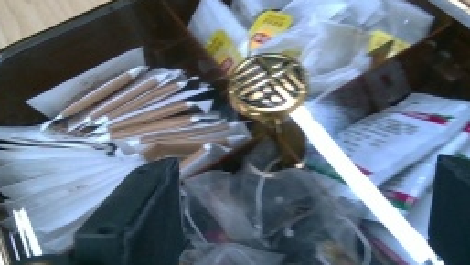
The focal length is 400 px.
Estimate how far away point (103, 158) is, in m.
0.185
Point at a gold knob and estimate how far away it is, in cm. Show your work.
Location: (267, 86)
Edge pixels: (227, 89), (308, 89)
Size in pixels = 308 − 227 = 81 px
True size ≈ 3.3 cm
Distance = focal length × true size ÷ size in pixels = 400 × 3.3 ÷ 81 = 16.3 cm
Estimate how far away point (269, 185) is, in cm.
16.8
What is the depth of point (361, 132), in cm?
21.5
